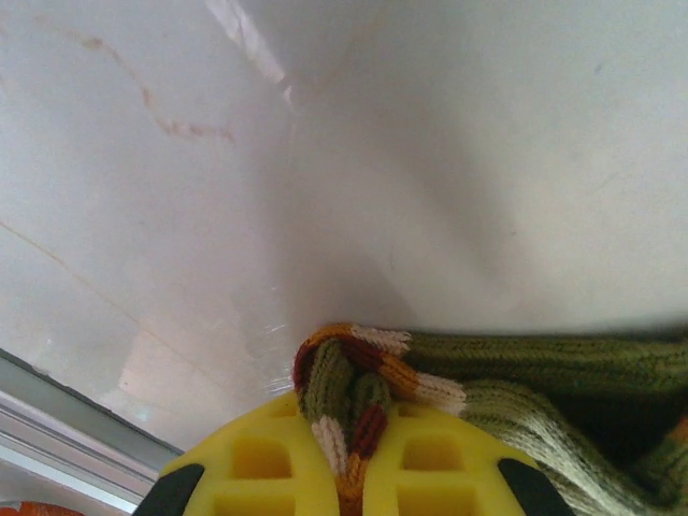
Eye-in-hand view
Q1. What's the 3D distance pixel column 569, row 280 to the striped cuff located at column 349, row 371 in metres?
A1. About 0.043 m.

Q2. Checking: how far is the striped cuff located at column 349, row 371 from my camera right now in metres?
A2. About 0.083 m.

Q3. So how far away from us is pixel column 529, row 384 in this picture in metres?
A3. About 0.078 m.

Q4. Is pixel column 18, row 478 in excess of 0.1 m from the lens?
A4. Yes.

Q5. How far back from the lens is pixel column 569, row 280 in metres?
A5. About 0.068 m.

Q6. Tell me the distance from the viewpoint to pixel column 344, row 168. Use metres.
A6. About 0.061 m.

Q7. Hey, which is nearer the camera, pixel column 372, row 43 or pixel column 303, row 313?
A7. Pixel column 372, row 43.

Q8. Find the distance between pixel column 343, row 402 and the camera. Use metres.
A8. About 0.083 m.

